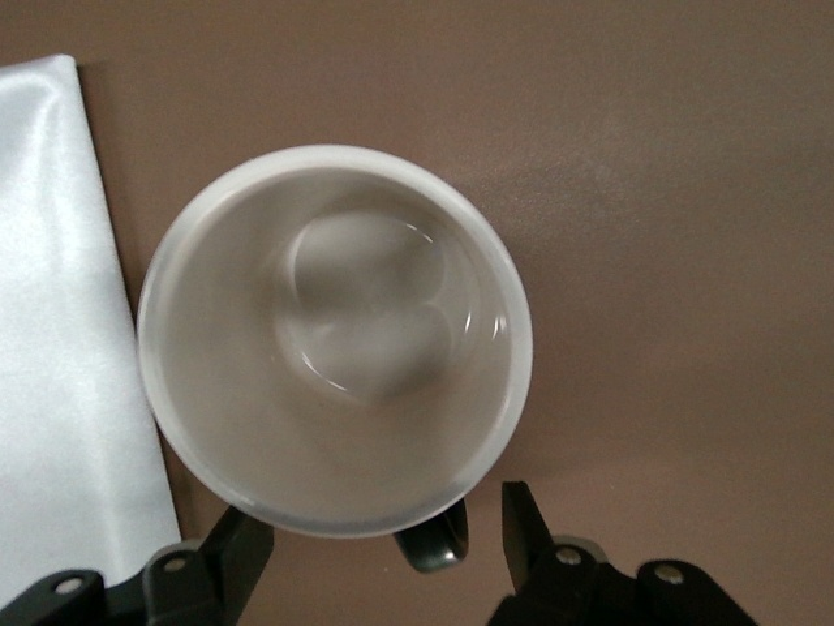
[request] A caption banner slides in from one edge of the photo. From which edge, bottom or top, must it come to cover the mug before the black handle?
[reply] top
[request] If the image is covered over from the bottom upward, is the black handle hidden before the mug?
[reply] yes
